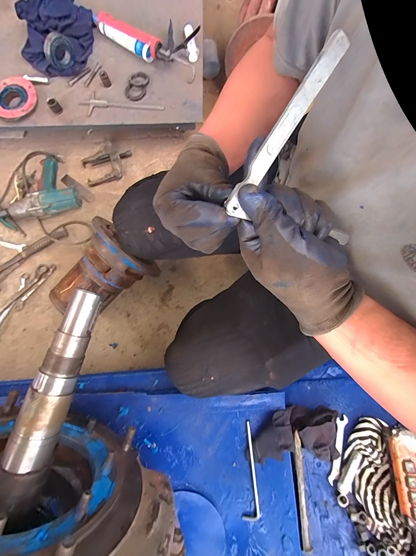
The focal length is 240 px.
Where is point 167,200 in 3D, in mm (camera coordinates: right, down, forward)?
(-43, -81, 256)

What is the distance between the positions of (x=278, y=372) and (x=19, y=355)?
0.839 metres

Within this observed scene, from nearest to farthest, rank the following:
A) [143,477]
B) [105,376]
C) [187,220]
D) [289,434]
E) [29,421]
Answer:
1. [187,220]
2. [29,421]
3. [143,477]
4. [289,434]
5. [105,376]

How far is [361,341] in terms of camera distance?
23.6cm

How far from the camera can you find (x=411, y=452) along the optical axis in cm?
49.2

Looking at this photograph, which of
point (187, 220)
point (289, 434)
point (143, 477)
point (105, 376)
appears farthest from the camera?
point (105, 376)

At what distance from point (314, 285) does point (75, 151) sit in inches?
40.94

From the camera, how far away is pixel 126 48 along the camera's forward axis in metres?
0.877

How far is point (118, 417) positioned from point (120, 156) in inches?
33.65

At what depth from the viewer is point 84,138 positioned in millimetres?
936

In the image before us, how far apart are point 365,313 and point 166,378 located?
0.481 metres

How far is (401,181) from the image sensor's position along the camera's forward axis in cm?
20.8

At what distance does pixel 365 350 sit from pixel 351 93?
24.0 centimetres

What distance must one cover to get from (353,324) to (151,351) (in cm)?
68.2

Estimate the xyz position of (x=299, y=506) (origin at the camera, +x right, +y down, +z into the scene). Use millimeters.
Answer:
(189, 472, 507)

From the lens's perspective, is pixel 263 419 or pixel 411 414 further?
pixel 263 419

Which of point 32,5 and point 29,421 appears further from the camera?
point 32,5

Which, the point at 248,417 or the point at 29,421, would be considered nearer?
the point at 29,421

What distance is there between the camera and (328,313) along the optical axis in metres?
0.234

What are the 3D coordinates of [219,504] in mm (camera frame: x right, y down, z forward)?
(25, 487, 525)

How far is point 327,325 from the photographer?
23.3cm

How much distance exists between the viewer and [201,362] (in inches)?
17.49

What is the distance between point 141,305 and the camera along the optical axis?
83.3 cm
